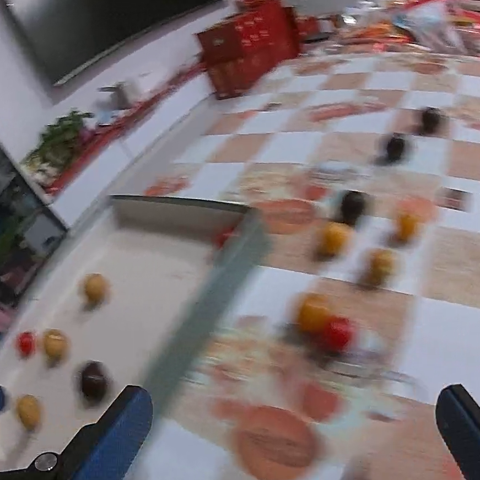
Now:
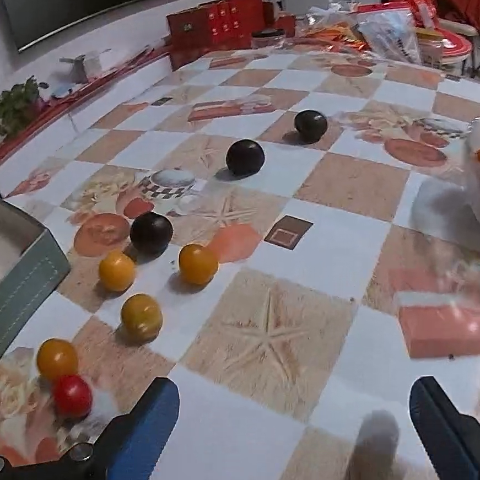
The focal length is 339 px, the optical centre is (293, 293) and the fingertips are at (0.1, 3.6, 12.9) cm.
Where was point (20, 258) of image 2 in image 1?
[237, 233]
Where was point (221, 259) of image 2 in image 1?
[416, 221]
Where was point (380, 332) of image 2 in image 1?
out of view
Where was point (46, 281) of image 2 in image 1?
[252, 257]
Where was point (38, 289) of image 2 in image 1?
[247, 265]
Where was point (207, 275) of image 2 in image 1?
[411, 233]
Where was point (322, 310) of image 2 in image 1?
out of view
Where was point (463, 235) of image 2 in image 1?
out of view
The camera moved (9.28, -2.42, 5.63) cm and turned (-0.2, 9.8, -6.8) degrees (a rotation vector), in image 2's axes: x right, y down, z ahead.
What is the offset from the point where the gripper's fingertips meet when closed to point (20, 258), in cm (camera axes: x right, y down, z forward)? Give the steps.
Same point in image 1: (237, 233)
Lens distortion: too large to triangulate
Depth by eye ≈ 14.8 cm
Right of the camera ≈ -15.7 cm
Down from the camera ≈ -2.0 cm
From the fingertips = (right, down, depth) - fingertips = (-15.7, -2.0, 14.8) - (0.1, 3.6, 12.9) = (-15.8, -5.6, 1.9) cm
If I closed now, would that point be between the fingertips? no
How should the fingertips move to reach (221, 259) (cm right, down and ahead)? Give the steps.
Same point in image 1: (416, 221)
Lens distortion: too large to triangulate
Depth by eye ≈ 18.3 cm
Right of the camera = (x - centre x) * depth / focal length = (221 - 293) * 18.3 / 339 = -3.9 cm
Down from the camera = (y - centre y) * depth / focal length = (259 - 293) * 18.3 / 339 = -1.8 cm
From the fingertips = (right, down, depth) - fingertips = (-3.9, -1.8, 18.3) - (0.1, 3.6, 12.9) = (-4.0, -5.4, 5.4) cm
If I closed now, would that point be between the fingertips? no
